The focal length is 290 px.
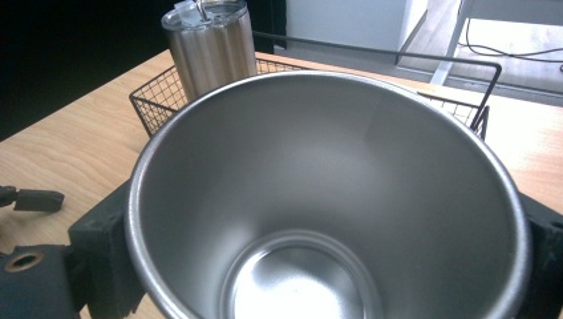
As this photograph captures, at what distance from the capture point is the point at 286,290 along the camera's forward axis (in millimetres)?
107

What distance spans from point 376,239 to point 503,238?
45 mm

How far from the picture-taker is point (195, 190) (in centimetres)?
9.0

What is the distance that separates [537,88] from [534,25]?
82.4cm

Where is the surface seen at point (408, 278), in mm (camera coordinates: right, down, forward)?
(41, 38, 92)

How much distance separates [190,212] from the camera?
89 mm

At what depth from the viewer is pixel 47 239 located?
1.012 feet

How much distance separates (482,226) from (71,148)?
502 mm

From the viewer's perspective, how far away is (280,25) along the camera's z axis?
6.509 feet

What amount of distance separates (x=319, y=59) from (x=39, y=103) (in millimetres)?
1530

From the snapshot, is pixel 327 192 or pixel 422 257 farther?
pixel 327 192

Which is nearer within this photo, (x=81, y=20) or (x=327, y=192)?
(x=327, y=192)

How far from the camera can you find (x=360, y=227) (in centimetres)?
11.0

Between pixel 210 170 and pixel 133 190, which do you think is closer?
pixel 133 190

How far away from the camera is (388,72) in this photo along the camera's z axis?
1.71 meters

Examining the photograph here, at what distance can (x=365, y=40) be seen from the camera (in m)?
1.82

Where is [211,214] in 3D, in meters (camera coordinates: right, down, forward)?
(-0.023, 0.019, 0.098)
